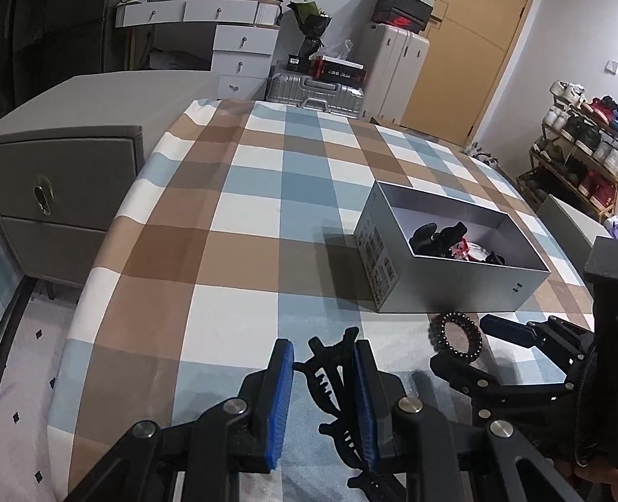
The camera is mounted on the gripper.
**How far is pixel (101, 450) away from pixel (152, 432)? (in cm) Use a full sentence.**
From pixel (101, 450) to pixel (152, 432) it is 11.0 cm.

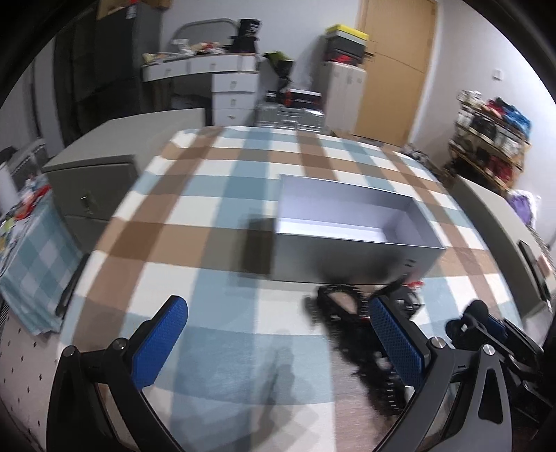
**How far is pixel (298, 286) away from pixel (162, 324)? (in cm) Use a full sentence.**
From pixel (298, 286) to pixel (162, 324) it is 14.6 cm.

